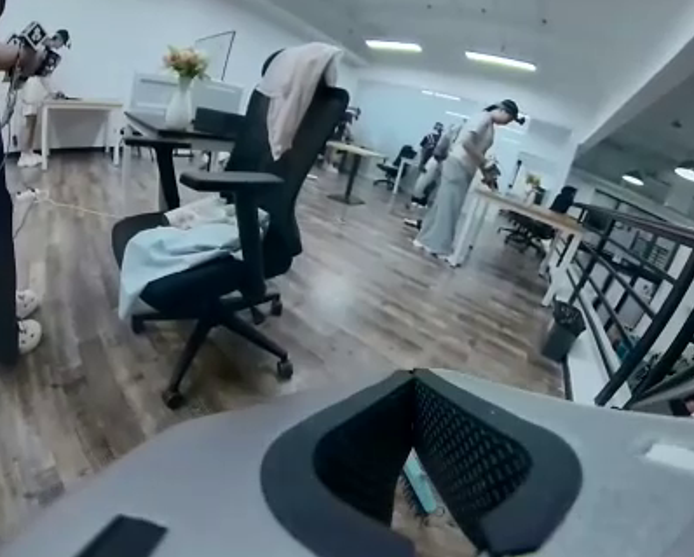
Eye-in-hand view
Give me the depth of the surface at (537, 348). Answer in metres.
about 1.394 metres

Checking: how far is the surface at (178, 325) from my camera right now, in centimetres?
about 111.2 centimetres

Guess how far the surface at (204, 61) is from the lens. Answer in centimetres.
about 78.1 centimetres

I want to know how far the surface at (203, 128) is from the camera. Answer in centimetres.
about 98.7 centimetres

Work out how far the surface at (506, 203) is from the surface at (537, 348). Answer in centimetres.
about 116.1 centimetres

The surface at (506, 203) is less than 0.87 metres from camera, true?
no

